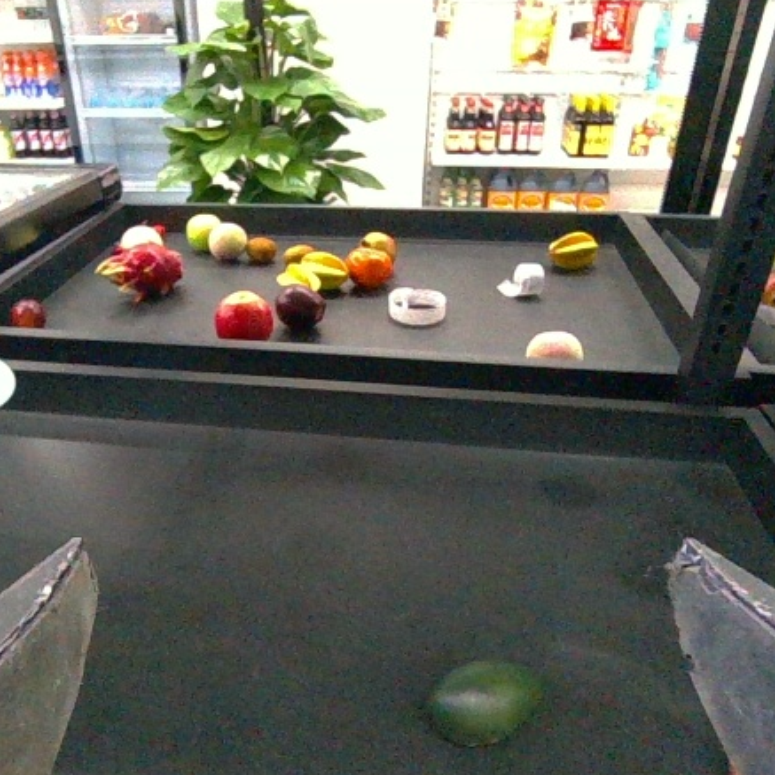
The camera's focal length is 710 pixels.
**Question:** What is the longest measurement of the dark green fruit at 486,703? (in inches) Number only.
**Answer:** 3.4

**Question:** For a 5.1 in opening, is the dark green fruit at 486,703 narrow enough?
**Answer:** yes

**Question:** How far away does the dark green fruit at 486,703 sit from the point where this was shot? (in inches) Number only.
**Answer:** 20.9

